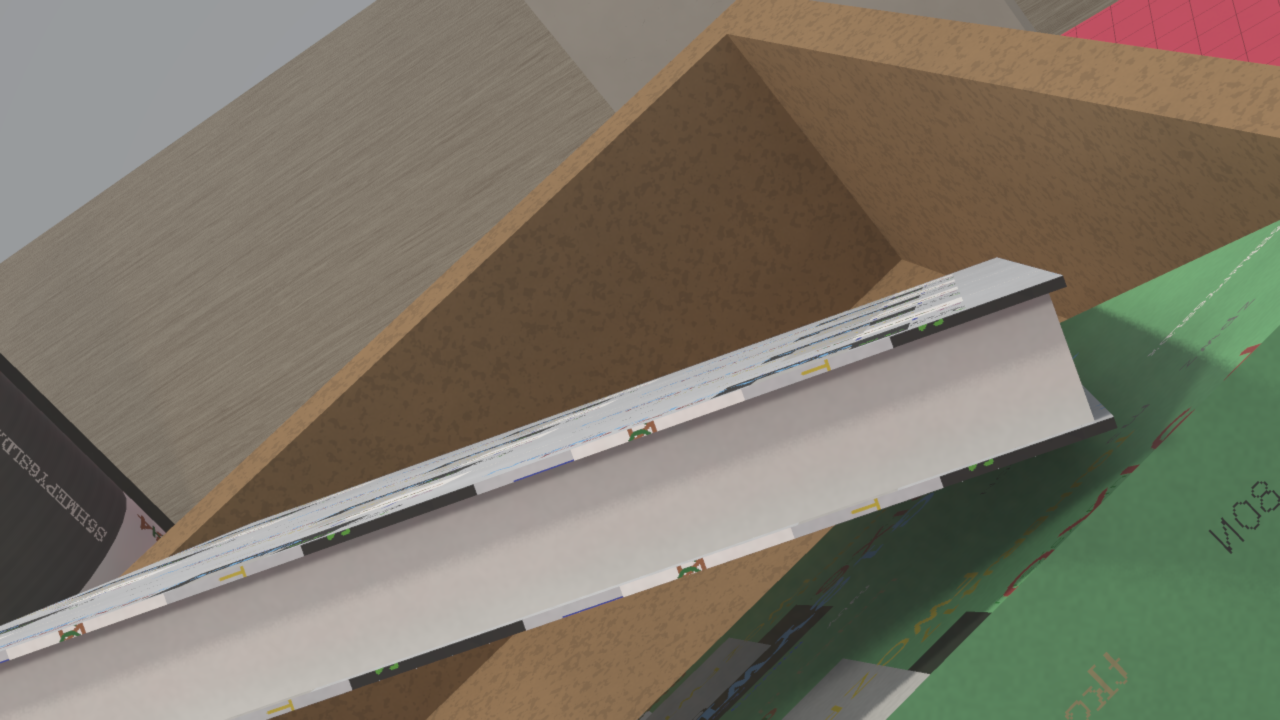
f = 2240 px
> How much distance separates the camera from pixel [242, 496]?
19.4 inches.
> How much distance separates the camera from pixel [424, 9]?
190.7 inches.
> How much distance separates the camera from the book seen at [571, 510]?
7.6 inches.
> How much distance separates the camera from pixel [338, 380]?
19.9 inches.
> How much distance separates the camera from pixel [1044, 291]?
7.3 inches.
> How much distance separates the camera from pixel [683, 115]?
20.2 inches.
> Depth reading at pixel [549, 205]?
19.9 inches.
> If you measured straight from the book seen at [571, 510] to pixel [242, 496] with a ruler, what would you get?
12.3 inches.
